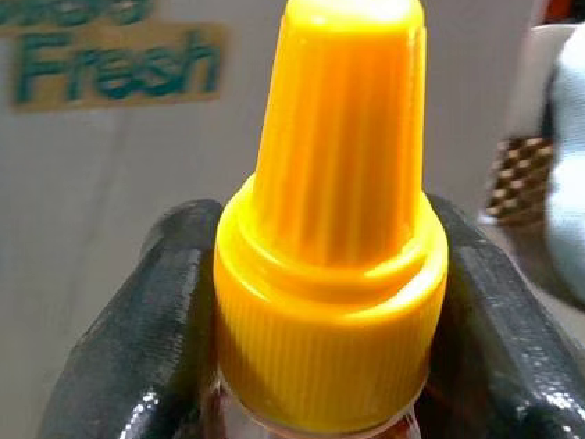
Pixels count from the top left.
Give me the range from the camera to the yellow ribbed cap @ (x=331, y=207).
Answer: About 5.9 centimeters.
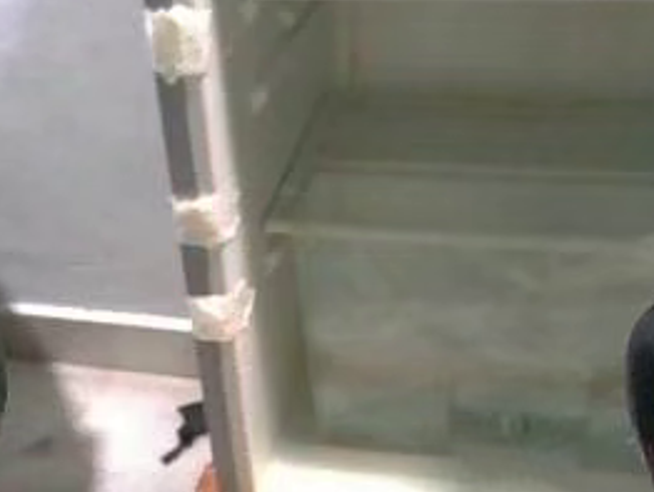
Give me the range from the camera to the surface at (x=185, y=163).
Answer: About 64.0 centimeters.
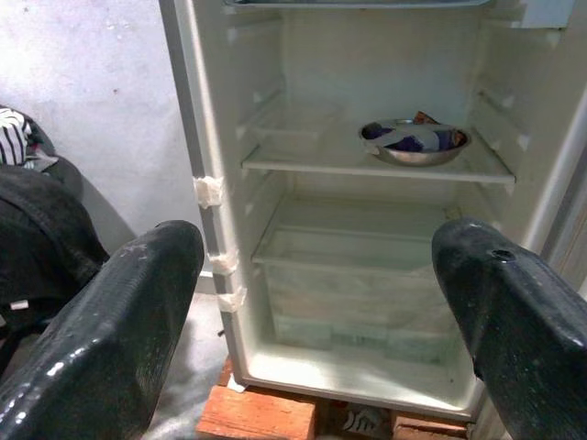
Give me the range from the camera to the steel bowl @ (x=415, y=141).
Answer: About 53.0 centimeters.
